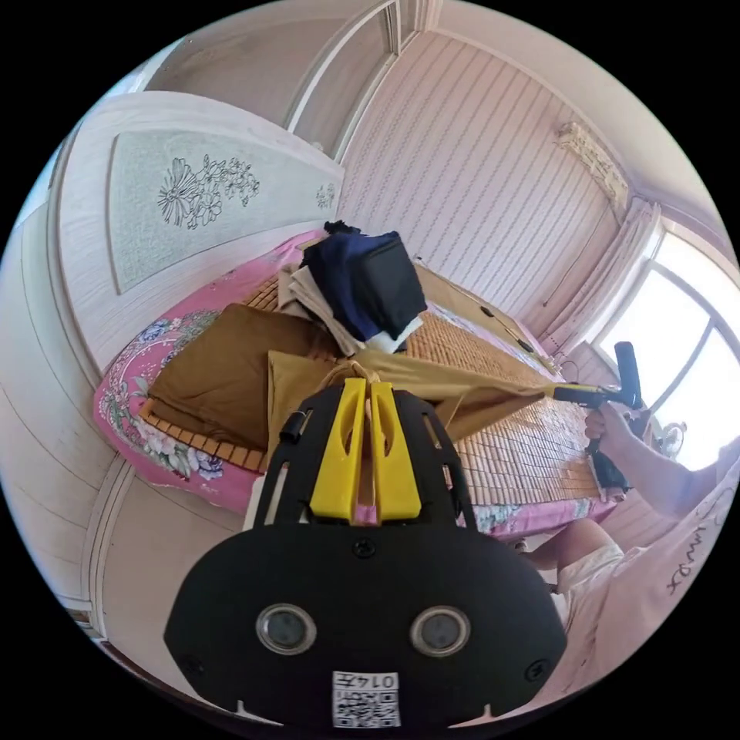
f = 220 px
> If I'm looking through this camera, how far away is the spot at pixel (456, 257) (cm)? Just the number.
215.8
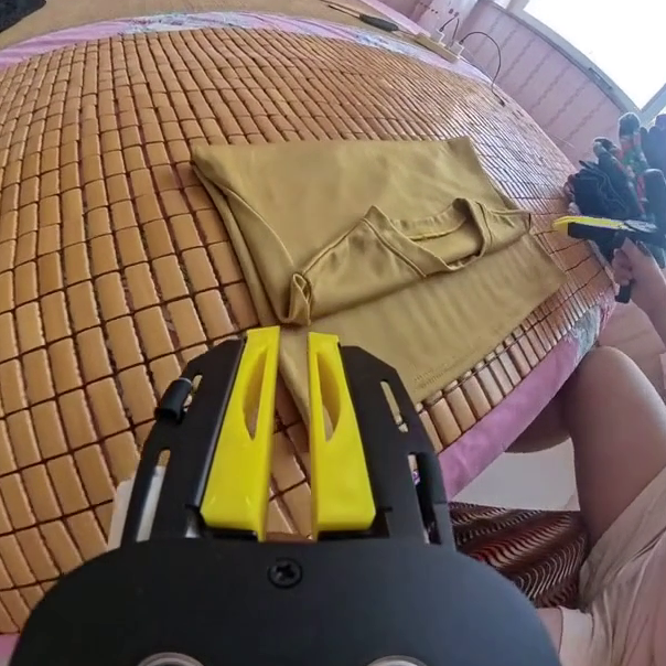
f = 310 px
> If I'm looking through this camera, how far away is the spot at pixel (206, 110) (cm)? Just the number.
36.0
